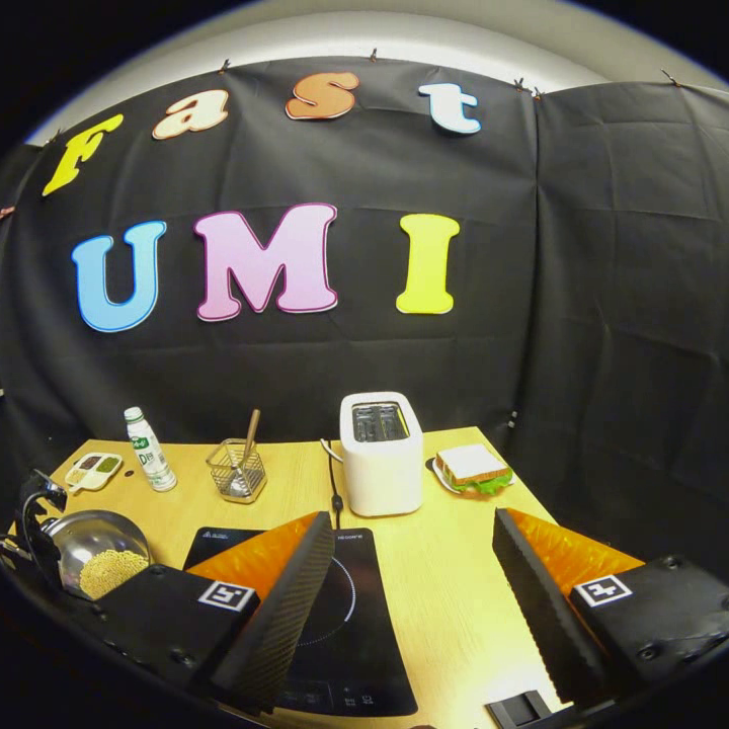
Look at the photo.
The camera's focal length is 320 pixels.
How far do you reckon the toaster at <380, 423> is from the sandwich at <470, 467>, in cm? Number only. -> 18.7
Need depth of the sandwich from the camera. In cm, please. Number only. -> 55.6
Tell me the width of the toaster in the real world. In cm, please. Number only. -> 11.4
